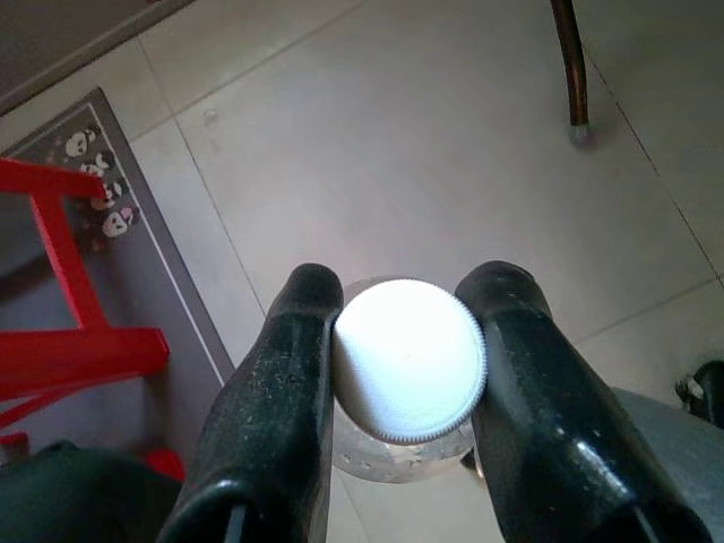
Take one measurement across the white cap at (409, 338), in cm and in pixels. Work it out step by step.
True span ≈ 2.7 cm
Edges: (409, 279), (409, 444)
Span in the image = 444 − 279 = 165 px
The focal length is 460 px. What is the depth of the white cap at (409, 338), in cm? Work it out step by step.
Depth = focal length × true span / span in the image = 460 × 2.7 / 165 = 7.5 cm
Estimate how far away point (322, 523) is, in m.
0.07
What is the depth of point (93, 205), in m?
0.74
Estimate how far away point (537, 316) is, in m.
0.07
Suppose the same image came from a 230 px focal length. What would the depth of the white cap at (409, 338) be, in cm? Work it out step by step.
Depth = focal length × true span / span in the image = 230 × 2.7 / 165 = 3.8 cm
